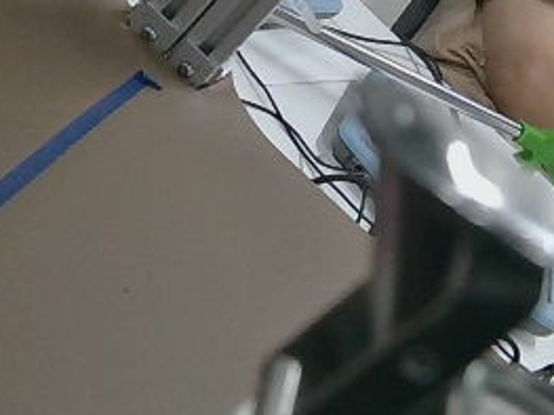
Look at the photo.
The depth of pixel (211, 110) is 62.6 centimetres.
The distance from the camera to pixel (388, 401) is 17.4 centimetres.
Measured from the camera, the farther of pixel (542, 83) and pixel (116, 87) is pixel (542, 83).
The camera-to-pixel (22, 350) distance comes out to 40.5 centimetres.
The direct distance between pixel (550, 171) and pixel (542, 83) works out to 30.0 centimetres.
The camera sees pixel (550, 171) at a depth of 113.9 centimetres.
